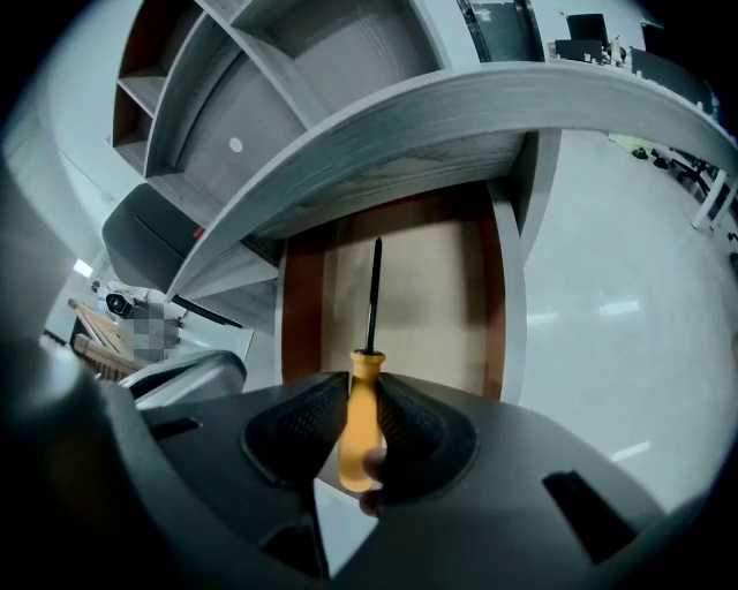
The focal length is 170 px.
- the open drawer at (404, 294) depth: 16.1 centimetres
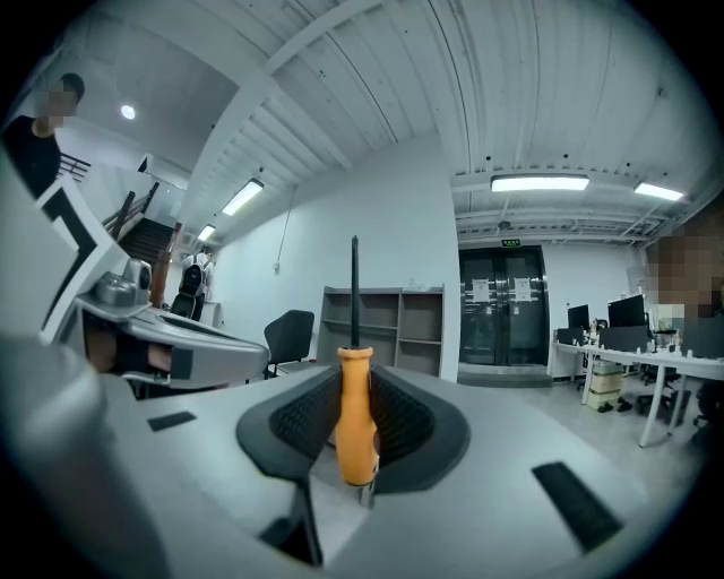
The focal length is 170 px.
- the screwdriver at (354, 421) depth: 9.5 centimetres
